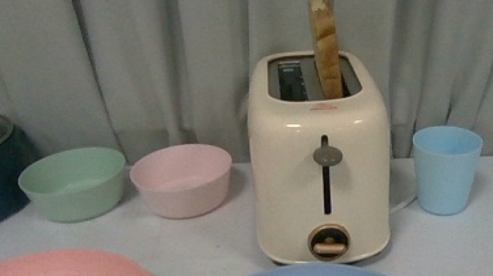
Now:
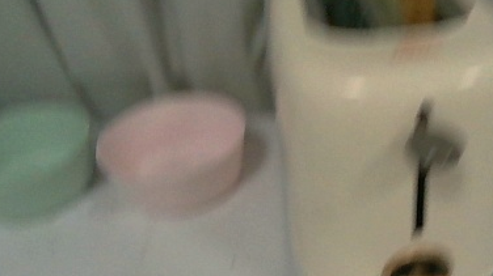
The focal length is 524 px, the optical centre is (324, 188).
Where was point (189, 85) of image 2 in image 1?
[195, 139]
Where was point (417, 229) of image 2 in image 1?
[326, 211]
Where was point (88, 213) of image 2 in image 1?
[121, 217]
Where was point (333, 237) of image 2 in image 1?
[278, 216]
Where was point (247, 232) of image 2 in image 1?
[228, 230]
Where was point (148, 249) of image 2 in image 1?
[162, 238]
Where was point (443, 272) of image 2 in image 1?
[345, 241]
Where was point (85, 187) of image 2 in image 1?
[118, 202]
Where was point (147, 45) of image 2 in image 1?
[169, 109]
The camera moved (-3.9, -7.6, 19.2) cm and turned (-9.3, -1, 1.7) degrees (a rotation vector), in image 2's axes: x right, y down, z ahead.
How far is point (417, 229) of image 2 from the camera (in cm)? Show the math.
Same point in image 1: (326, 211)
Lens distortion: small
With the camera's turn undone = (326, 211) rotated by (9.3, 1, -1.7) degrees = (335, 125)
Disparity in y = 125 - 229 = -104 px
Pixels from centre = 125 - 188 = -63 px
Depth = (focal length × move down - pixels from centre × move ahead) / disparity = (524 × (-7.6) - (-63) × 19.2) / (-104) = (-3982.4 - (-1209.6)) / (-104) = -2772.8 / (-104) = 26.7 cm
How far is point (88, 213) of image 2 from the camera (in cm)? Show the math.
Same point in image 1: (121, 217)
Lens distortion: small
With the camera's turn undone = (121, 217) rotated by (9.3, 1, -1.7) degrees = (130, 138)
Disparity in y = 138 - 213 = -75 px
Pixels from centre = 138 - 188 = -50 px
Depth = (focal length × move down - pixels from centre × move ahead) / disparity = (524 × (-7.6) - (-50) × 19.2) / (-75) = (-3982.4 - (-960)) / (-75) = -3022.4 / (-75) = 40.3 cm
